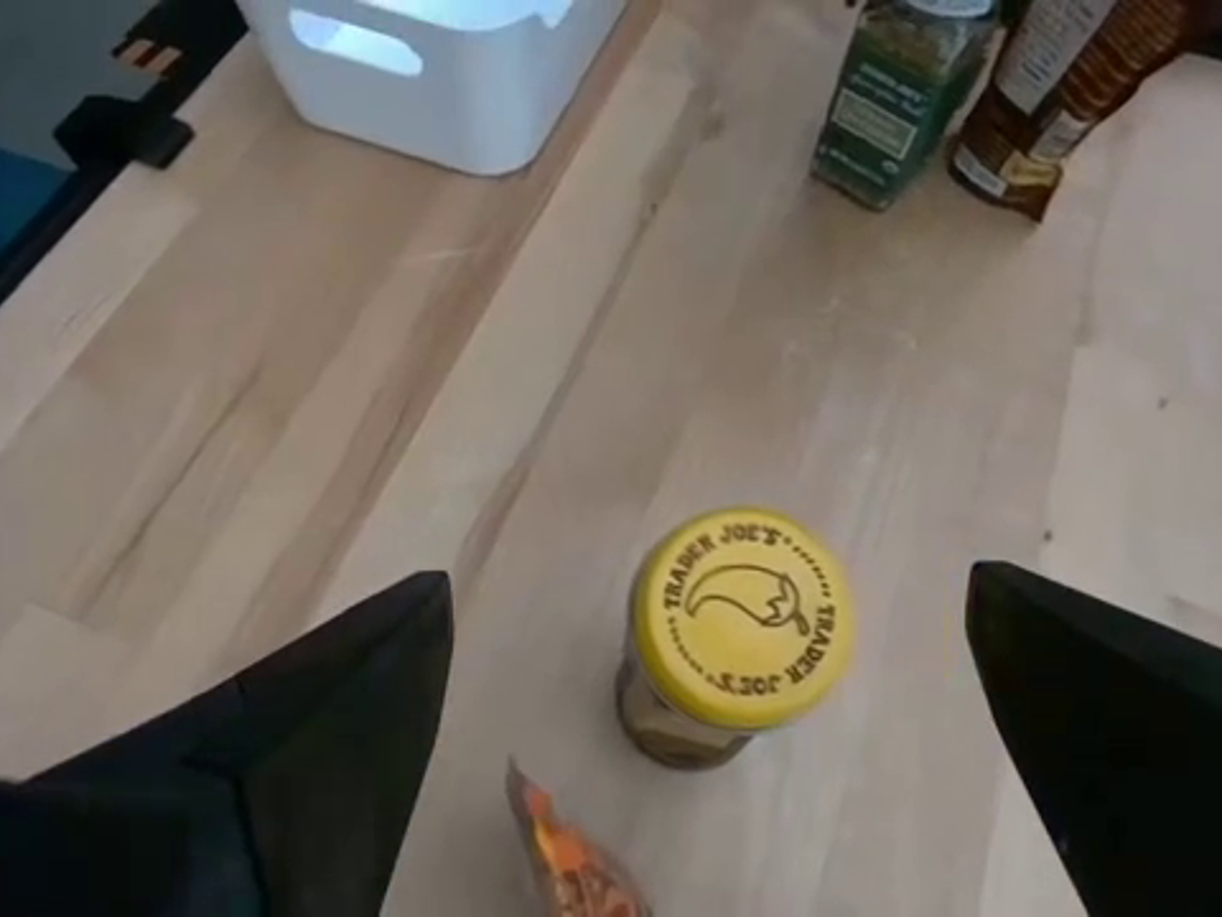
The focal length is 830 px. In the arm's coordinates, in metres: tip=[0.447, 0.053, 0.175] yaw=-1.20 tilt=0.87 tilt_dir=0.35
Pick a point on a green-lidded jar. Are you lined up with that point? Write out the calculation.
Green-lidded jar: pixel (915, 59)
Spot straight below the gripper: (640, 791)
Gap right in the picture ≈ 0.100 m
Gap up in the picture ≈ 0.242 m
Picture right, in the arm's axes = (cos(yaw), sin(yaw)) = (cos(-1.20), sin(-1.20)) = (0.362, -0.932)
Picture up, in the arm's axes = (-sin(yaw), cos(yaw)) = (0.932, 0.362)
Move = gap right × picture right + gap up × picture up = 0.100 × (0.362, -0.932) + 0.242 × (0.932, 0.362) = (0.262, -0.006) m
New position = tip + move = (0.447, 0.053) + (0.262, -0.006) = (0.709, 0.047) m
Length of the move = √(0.262² + (-0.006)²) = 0.262 m
Lined up (within 0.02 m)? 0.262 ≥ 0.02, so no
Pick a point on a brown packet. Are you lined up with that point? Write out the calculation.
Brown packet: pixel (1085, 49)
Spot straight below the gripper: (640, 791)
Gap right in the picture ≈ 0.165 m
Gap up in the picture ≈ 0.251 m
Picture right, in the arm's axes = (cos(yaw), sin(yaw)) = (cos(-1.20), sin(-1.20)) = (0.362, -0.932)
Picture up, in the arm's axes = (-sin(yaw), cos(yaw)) = (0.932, 0.362)
Move = gap right × picture right + gap up × picture up = 0.165 × (0.362, -0.932) + 0.251 × (0.932, 0.362) = (0.294, -0.063) m
New position = tip + move = (0.447, 0.053) + (0.294, -0.063) = (0.741, -0.010) m
Length of the move = √(0.294² + (-0.063)²) = 0.301 m
Lined up (within 0.02 m)? 0.301 ≥ 0.02, so no
